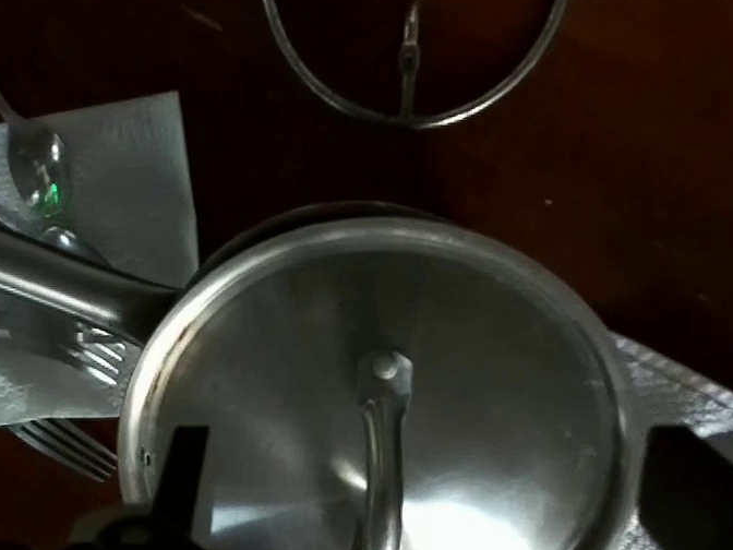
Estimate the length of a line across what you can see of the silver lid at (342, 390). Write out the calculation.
True span ≈ 17.9 cm
Endpoints: (176, 305), (622, 534)
Span in pixels = √((622 - 176)² + (534 - 305)²) = 501 px
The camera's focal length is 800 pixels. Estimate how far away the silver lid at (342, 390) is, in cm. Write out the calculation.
Depth = focal length × true span / span in pixels = 800 × 17.9 / 501 = 28.6 cm
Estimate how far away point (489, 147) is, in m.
0.343
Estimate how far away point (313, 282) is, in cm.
27.1
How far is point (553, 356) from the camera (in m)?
0.275
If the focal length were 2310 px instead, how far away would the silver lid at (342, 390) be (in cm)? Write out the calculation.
Depth = focal length × true span / span in pixels = 2310 × 17.9 / 501 = 82.5 cm
